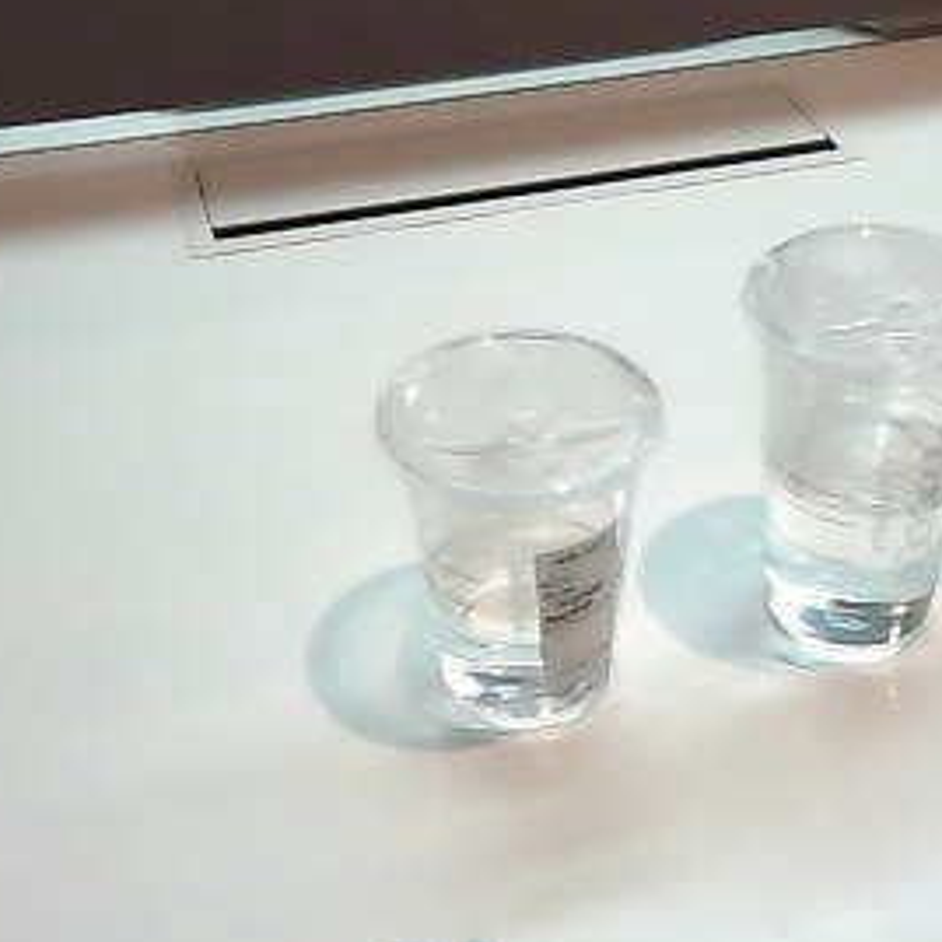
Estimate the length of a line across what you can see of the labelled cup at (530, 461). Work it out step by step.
Real size ≈ 14.0 cm
Opposite edges: (497, 332), (593, 702)
Size in pixels = √((593 - 497)² + (702 - 332)²) = 382 px
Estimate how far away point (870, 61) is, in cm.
107.8
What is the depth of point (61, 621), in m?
0.62
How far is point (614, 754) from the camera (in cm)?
56.7
